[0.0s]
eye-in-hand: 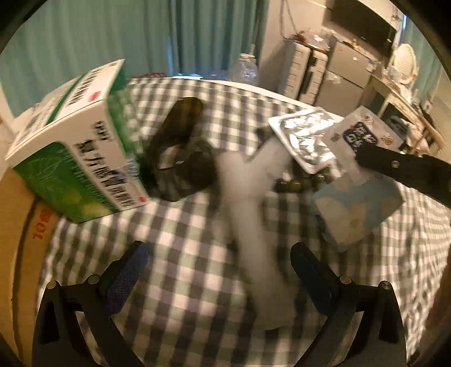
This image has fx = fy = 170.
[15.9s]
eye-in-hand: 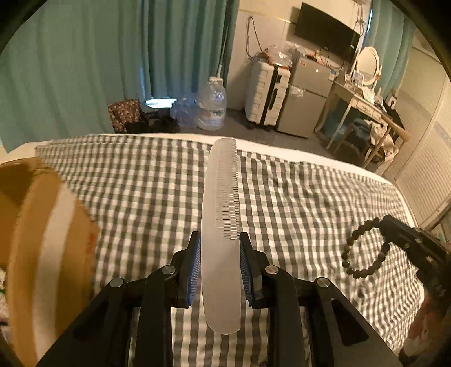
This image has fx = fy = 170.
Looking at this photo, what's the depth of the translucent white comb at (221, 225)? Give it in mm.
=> 124 millimeters
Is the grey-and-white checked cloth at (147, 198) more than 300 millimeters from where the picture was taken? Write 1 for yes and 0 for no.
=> 0
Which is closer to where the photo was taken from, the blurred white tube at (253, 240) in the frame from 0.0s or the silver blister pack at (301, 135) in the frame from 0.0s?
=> the blurred white tube
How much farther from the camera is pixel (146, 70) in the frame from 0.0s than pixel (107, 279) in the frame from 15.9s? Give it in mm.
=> 963 millimeters
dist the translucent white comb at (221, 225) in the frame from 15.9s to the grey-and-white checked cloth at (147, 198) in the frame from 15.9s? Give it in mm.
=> 166 millimeters
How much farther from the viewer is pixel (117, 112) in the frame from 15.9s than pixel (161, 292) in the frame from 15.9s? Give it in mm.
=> 1082 millimeters
